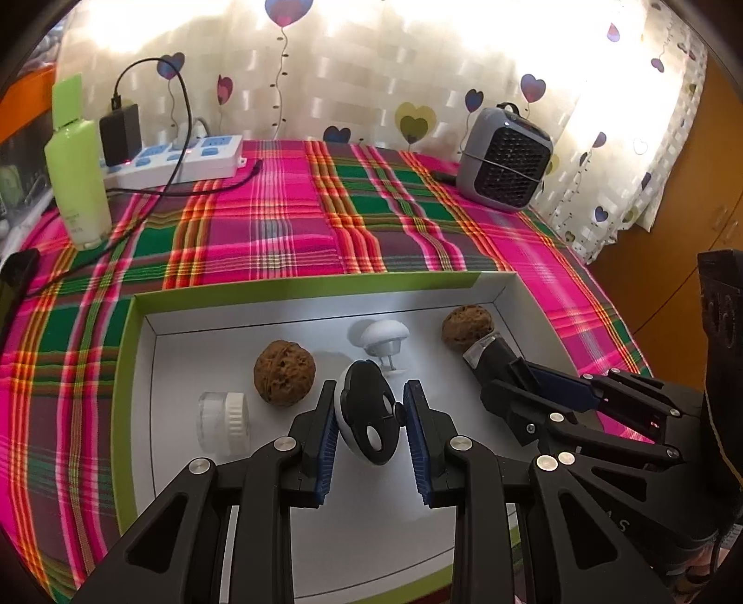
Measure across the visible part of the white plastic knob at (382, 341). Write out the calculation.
Real size: about 2.2 cm
Edge pixels: (362, 333), (400, 348)
Apparent size = sqrt((400 - 362)^2 + (348 - 333)^2) = 41 px
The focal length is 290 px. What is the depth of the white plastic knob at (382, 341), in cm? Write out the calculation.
Depth = focal length * real size / apparent size = 290 * 2.2 / 41 = 15.6 cm
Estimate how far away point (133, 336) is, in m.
0.10
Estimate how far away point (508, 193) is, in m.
0.31
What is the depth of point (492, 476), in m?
0.06
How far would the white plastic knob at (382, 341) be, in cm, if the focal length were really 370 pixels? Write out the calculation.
Depth = focal length * real size / apparent size = 370 * 2.2 / 41 = 19.9 cm
